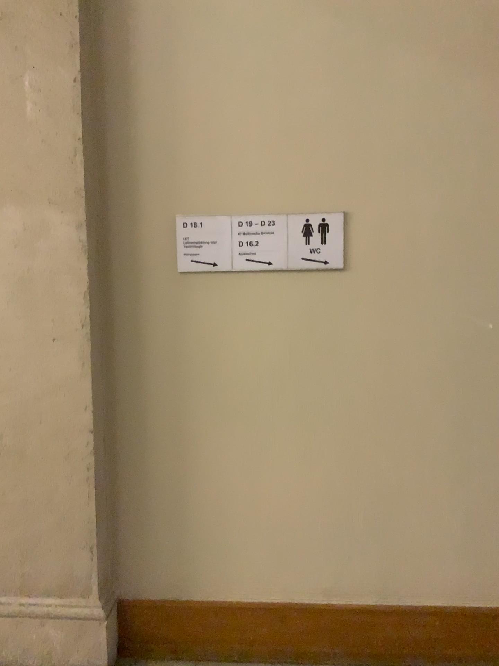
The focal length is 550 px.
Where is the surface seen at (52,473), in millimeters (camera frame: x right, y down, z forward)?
(-744, 559, 2090)

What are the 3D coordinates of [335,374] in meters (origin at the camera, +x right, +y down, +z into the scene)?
(0.33, 0.19, 2.12)

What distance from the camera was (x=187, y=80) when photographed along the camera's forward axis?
6.77 ft

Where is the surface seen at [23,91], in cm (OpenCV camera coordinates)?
(-81, -84, 197)

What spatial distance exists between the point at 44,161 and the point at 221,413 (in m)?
1.14

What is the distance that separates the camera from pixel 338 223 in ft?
6.78

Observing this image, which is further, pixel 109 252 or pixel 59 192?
pixel 109 252

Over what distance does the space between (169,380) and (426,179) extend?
4.04 ft

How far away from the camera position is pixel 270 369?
2.13 metres

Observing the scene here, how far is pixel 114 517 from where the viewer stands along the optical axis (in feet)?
7.30

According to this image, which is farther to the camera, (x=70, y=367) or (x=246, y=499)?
(x=246, y=499)

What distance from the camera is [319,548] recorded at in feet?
7.15

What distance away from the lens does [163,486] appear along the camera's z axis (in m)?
2.20

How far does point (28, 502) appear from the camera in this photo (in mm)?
2109

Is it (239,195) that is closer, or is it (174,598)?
(239,195)

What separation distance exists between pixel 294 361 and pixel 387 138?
899 millimetres

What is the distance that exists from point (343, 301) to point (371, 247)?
23cm

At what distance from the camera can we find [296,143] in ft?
6.74

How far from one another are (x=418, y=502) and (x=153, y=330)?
123 centimetres

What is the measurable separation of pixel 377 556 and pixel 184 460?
2.77 ft

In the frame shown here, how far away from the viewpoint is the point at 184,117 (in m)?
2.08
